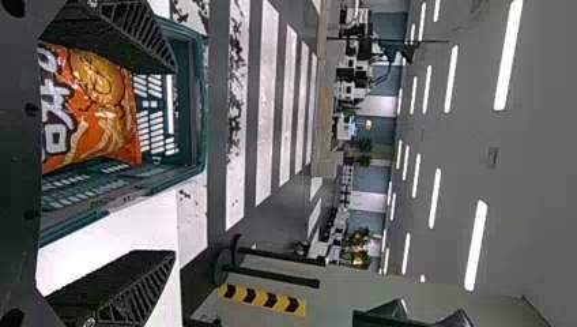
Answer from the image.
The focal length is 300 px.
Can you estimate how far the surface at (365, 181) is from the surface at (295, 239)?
~1018 cm
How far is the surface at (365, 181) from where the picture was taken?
~1531 cm
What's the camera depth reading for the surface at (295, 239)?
~589 cm
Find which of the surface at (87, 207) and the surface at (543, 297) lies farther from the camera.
the surface at (543, 297)
